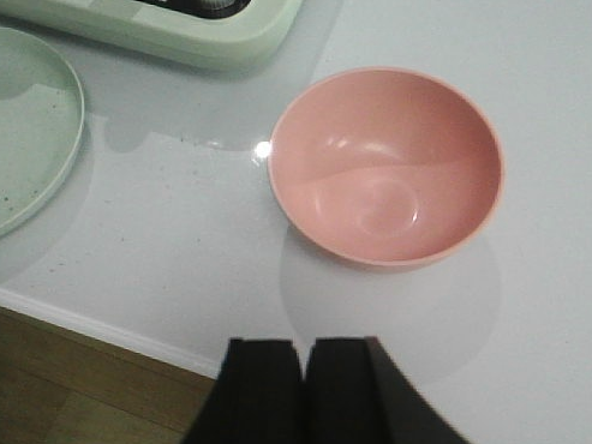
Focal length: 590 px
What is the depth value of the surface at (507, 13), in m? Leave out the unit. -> 0.468
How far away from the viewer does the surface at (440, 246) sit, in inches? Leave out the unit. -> 13.4
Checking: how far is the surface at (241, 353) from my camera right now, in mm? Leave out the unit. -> 104
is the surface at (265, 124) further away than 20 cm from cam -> yes
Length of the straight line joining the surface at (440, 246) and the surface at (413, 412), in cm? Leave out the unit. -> 26.5
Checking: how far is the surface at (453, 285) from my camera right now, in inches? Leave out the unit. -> 14.4
